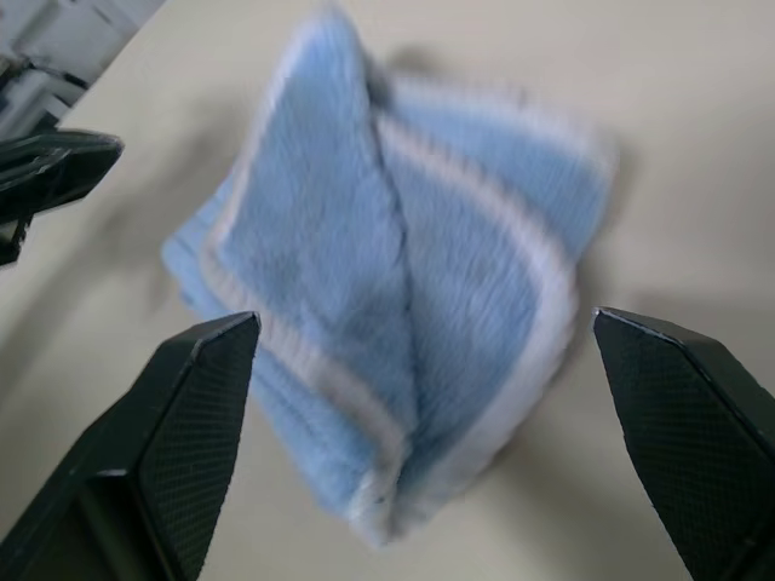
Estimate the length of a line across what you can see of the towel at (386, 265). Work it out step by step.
True size ≈ 12.2 cm
Opposite edges: (279, 437), (494, 95)
Size in the image = √((494 - 279)² + (437 - 95)²) = 404 px
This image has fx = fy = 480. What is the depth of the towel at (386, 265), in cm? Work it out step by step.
Depth = focal length · true size / size in the image = 480 · 12.2 / 404 = 14.5 cm
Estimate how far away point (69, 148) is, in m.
0.196
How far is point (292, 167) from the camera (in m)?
0.156
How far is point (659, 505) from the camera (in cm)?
7.8
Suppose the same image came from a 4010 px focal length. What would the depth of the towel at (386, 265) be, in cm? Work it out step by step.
Depth = focal length · true size / size in the image = 4010 · 12.2 / 404 = 121.1 cm
